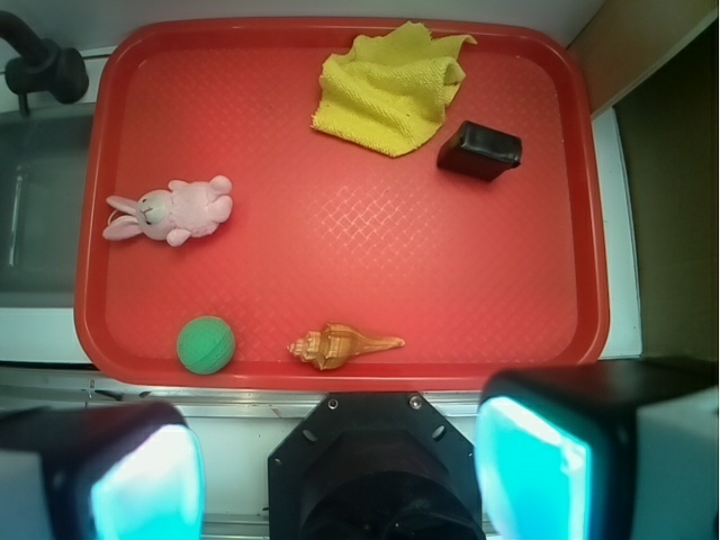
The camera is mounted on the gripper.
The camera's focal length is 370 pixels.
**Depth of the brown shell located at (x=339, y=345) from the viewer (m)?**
roughly 0.257 m

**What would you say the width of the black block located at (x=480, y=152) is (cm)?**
roughly 5.6 cm

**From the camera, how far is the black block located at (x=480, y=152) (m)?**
roughly 0.265 m

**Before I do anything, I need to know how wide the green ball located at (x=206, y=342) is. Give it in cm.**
roughly 3.9 cm

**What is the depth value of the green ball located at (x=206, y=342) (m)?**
roughly 0.252 m

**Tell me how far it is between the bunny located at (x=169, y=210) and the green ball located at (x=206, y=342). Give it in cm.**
roughly 9.7 cm

